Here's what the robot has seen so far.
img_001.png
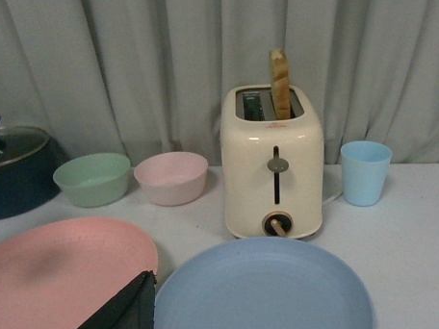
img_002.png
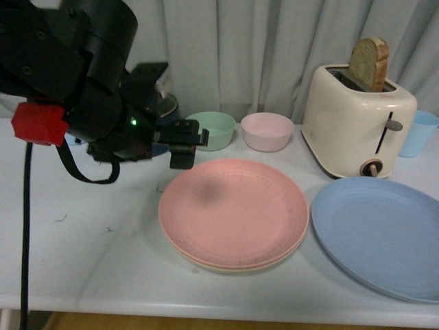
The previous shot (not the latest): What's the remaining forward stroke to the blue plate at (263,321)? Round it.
20 cm

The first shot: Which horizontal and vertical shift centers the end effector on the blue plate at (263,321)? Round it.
left 1 cm and down 26 cm

